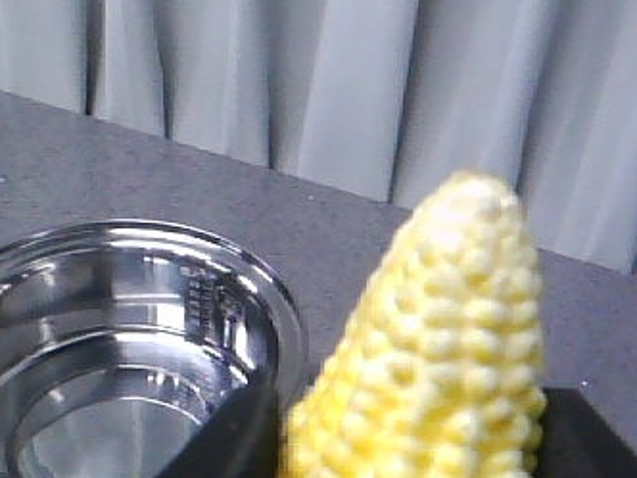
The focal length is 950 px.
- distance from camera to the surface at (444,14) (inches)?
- approximately 33.0 in
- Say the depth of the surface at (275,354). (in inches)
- approximately 24.0 in
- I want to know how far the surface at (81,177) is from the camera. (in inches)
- approximately 37.5 in
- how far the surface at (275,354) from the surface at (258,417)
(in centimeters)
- approximately 50.6 cm
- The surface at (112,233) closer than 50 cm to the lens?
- no
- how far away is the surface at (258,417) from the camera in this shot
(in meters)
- approximately 0.107 m
